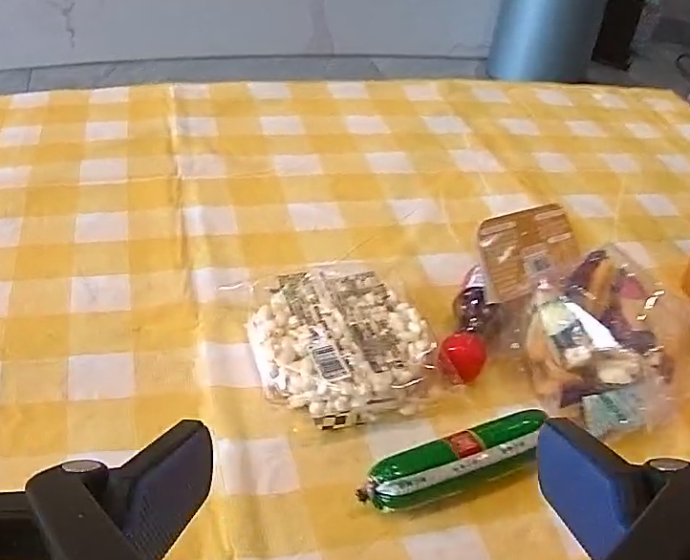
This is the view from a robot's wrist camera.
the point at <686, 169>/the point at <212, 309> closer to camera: the point at <212, 309>
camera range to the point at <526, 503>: 275 mm
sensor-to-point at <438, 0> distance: 1591 mm
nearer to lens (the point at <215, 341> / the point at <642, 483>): the point at <642, 483>
